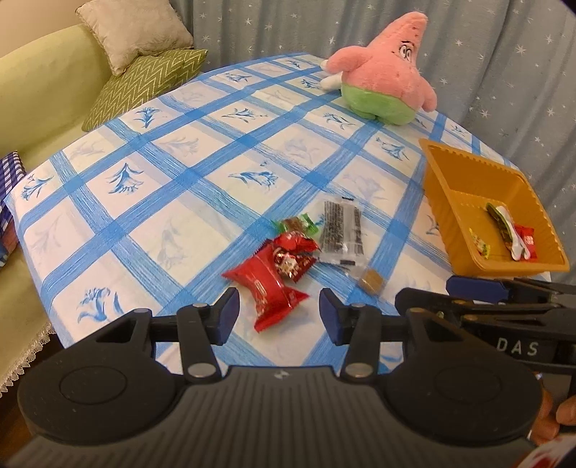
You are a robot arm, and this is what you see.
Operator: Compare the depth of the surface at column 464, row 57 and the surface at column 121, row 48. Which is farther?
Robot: surface at column 121, row 48
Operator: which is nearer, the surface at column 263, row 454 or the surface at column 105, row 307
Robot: surface at column 263, row 454
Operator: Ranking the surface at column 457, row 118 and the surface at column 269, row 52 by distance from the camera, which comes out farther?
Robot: surface at column 269, row 52
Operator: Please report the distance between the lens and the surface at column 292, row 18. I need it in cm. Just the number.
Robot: 71.0
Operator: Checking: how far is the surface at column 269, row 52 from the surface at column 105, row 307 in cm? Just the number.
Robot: 97.9
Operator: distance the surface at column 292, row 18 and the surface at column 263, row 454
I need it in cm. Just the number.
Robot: 101.1
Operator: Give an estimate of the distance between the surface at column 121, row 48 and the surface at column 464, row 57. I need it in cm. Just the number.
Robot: 114.4
